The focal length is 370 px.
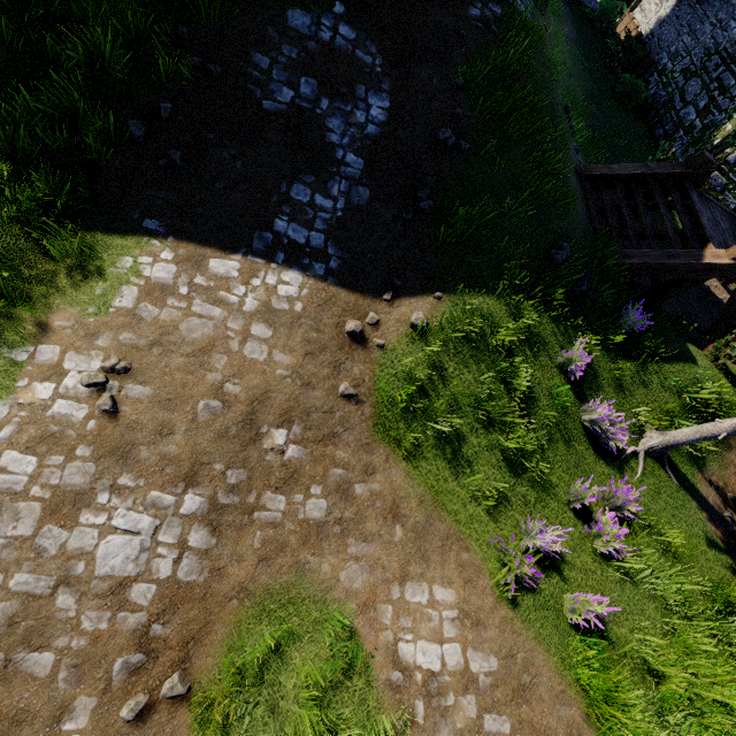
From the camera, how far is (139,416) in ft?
14.8

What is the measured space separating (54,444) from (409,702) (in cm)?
498

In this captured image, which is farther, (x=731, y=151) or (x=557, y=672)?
(x=731, y=151)

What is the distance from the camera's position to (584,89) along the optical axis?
1614cm

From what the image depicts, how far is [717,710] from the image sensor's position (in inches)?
198

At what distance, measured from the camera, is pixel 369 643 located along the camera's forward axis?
173 inches

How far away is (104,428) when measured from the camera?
14.3 feet

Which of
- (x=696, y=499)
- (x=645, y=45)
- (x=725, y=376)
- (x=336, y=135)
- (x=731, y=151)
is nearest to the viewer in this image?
(x=336, y=135)

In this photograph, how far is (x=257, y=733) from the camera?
3.81 metres

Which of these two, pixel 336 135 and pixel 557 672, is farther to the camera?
pixel 336 135

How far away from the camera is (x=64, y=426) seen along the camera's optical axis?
167 inches

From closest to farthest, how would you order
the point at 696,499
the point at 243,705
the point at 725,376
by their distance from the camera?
the point at 243,705 < the point at 696,499 < the point at 725,376

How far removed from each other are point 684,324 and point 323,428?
9625mm

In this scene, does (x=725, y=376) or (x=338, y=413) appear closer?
(x=338, y=413)

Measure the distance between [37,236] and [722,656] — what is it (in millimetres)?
11235

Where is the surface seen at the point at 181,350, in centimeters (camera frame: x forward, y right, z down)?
(490, -249, -24)

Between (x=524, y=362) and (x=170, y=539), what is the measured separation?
19.7ft

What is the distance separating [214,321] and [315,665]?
4.46 meters

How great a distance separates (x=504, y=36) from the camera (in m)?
7.54

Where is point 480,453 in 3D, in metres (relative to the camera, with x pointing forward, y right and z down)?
(6.10, 1.86, 1.42)

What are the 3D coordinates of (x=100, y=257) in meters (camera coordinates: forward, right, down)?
(5.04, -3.66, -1.52)

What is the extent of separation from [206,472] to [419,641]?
3.38 meters

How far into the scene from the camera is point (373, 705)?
4.11 meters
